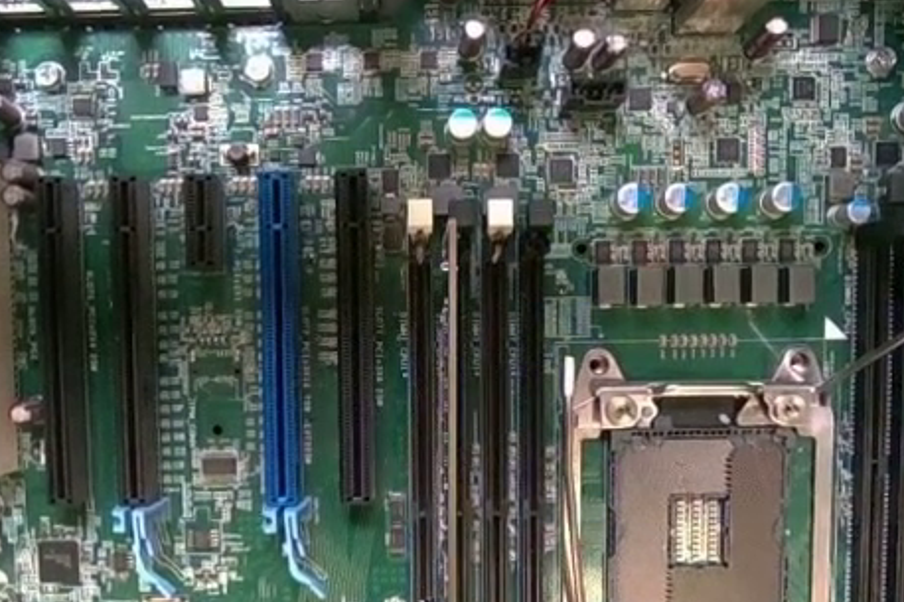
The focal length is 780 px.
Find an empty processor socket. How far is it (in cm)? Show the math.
Position in the image: (703, 527)
Endpoints: (610, 532), (782, 532)
Span in the image = 782 - 610 = 172 px
Physical span ≈ 4.9 cm
Distance from the camera = focal length · physical span / span in the image = 780 · 4.9 / 172 = 22.2 cm
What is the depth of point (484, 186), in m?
0.215
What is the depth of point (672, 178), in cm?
21.4
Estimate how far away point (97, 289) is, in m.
0.218
